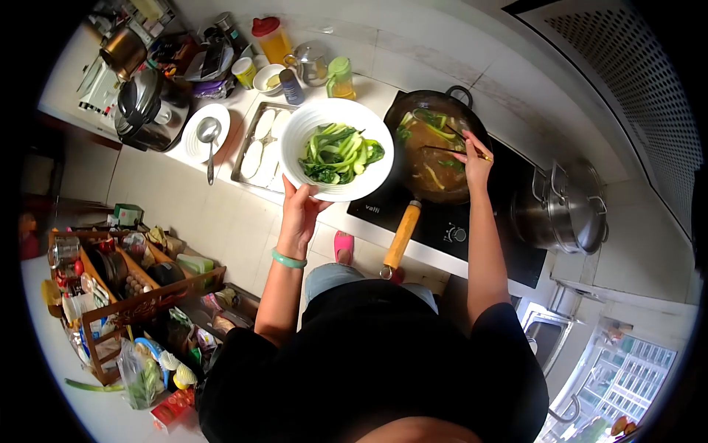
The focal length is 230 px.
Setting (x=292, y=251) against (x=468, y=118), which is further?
(x=468, y=118)

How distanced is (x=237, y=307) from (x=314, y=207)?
1.187 m

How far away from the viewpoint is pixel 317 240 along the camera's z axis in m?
1.441

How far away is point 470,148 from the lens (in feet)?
1.483

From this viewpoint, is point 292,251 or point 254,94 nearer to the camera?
point 292,251

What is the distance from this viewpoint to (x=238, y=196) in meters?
1.357

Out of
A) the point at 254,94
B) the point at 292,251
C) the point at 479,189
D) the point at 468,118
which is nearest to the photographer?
the point at 292,251

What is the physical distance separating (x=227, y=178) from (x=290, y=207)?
416 mm

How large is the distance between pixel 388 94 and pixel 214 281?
1471mm

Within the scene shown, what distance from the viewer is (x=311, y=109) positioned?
412mm

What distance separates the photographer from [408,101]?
0.549 metres

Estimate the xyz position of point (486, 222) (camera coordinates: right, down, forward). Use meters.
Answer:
(0.249, 0.004, 0.414)

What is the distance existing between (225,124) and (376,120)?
515 mm

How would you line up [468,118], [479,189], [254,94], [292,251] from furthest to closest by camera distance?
[254,94]
[468,118]
[479,189]
[292,251]

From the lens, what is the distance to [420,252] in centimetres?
64.2

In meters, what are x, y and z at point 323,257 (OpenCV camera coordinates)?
(-0.266, 0.237, 1.443)

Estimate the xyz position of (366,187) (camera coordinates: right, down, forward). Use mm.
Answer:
(4, -60, 401)

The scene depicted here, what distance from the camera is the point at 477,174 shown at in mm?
431

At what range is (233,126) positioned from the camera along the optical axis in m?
0.628

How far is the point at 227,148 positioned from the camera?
62.7 centimetres

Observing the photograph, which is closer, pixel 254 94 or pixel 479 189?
pixel 479 189

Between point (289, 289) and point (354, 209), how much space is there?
0.340 m

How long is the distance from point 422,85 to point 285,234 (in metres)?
0.670
